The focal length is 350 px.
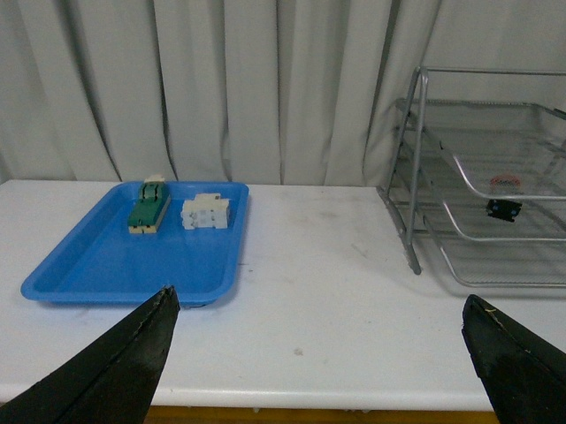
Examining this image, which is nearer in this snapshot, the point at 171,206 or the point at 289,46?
the point at 289,46

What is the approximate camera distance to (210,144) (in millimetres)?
701

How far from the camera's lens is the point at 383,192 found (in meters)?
0.726

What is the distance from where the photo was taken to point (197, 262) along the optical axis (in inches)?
21.04

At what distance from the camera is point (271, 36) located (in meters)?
0.583

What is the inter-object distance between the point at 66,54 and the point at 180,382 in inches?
22.90

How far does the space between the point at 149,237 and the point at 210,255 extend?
12.4cm

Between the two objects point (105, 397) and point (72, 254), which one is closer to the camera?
point (105, 397)

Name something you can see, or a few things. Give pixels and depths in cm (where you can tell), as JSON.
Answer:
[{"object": "blue tray", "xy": [133, 256], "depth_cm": 54.8}, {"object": "green-and-cream block", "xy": [149, 209], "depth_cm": 60.8}, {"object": "button", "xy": [504, 208]}, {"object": "white block", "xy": [205, 213], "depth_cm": 59.6}]

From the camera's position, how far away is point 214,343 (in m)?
0.409

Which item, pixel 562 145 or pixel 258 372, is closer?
pixel 258 372

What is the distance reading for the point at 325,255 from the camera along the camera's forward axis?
553 millimetres

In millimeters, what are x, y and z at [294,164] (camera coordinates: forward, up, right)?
(723, 107, 25)

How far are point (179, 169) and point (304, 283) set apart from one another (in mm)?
395

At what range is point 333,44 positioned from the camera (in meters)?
0.603

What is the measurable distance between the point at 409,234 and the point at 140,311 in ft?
1.702

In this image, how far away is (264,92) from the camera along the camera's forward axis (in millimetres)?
635

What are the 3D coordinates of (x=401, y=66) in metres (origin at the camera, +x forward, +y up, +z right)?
(0.613, 0.263, 0.207)
